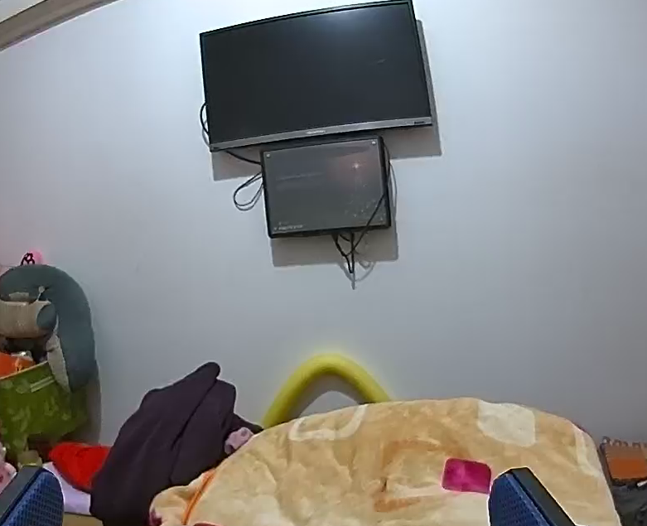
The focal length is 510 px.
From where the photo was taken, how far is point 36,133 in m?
1.85

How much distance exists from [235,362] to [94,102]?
1.15 meters

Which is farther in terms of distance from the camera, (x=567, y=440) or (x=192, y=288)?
(x=192, y=288)

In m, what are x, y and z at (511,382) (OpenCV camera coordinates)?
(0.643, 0.384, 1.620)

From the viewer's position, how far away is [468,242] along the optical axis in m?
1.61

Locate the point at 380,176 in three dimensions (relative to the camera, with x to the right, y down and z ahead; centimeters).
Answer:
(17.8, -26.8, 157.1)

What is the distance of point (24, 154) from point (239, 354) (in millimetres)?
1244

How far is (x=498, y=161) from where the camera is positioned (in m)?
1.58

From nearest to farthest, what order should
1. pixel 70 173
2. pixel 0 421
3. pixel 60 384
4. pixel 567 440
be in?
pixel 567 440, pixel 0 421, pixel 60 384, pixel 70 173

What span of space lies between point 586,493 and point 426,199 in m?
1.08

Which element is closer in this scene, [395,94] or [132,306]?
[395,94]

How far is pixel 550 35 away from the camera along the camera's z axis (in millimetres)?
1513

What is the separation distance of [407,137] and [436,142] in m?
0.10

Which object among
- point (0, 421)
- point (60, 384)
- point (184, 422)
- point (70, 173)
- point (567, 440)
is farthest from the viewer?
point (70, 173)

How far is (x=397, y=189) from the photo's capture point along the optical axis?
164.2 centimetres

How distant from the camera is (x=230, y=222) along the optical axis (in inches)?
68.45

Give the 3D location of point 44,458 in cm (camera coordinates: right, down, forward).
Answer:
(-76.0, 51.9, 117.4)

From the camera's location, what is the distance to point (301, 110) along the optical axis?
160.0 cm

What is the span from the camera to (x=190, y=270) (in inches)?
69.82

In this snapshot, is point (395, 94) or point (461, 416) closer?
point (461, 416)

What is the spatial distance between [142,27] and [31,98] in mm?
583

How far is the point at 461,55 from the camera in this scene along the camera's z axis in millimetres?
1572

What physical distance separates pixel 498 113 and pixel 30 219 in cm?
182.1
